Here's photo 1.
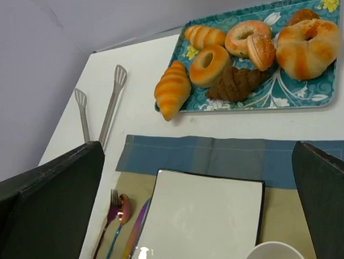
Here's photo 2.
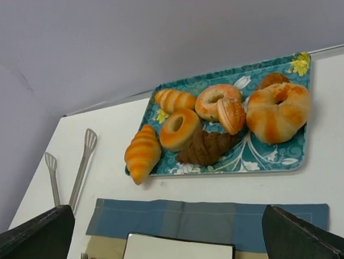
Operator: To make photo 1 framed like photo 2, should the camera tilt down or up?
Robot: up
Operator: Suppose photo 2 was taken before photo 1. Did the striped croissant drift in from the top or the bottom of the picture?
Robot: the bottom
